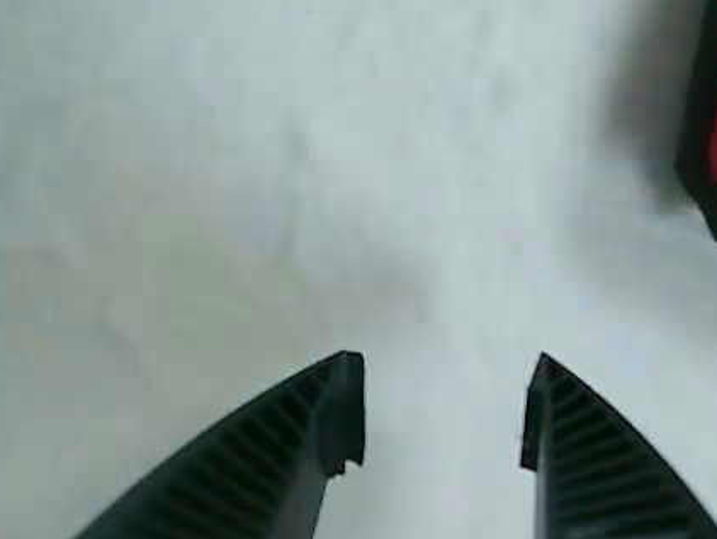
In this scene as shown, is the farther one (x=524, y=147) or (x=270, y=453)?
(x=524, y=147)

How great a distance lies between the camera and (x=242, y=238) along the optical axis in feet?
0.526

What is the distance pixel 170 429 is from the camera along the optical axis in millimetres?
158

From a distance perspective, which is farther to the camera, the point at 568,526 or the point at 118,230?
the point at 118,230

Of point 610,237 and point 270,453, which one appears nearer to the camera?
point 270,453

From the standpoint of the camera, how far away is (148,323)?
0.160 m

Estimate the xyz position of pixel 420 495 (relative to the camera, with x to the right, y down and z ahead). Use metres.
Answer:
(0.013, 0.046, 0.155)

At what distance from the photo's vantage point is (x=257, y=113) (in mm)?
162

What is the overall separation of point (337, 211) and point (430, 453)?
2.10 inches

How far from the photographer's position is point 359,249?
159 millimetres

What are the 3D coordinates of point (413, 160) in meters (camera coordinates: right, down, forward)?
(0.012, -0.023, 0.160)

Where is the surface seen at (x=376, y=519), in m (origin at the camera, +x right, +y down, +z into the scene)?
(0.004, 0.051, 0.155)

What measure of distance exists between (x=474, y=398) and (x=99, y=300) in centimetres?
7.9

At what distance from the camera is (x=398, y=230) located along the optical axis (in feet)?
0.522

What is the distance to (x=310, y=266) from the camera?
0.523ft

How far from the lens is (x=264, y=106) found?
0.162 meters

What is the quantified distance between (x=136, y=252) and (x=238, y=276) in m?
0.021

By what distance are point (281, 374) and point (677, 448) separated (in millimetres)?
82

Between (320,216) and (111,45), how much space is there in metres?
0.056

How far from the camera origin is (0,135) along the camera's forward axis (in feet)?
0.535

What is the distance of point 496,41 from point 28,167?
0.331ft
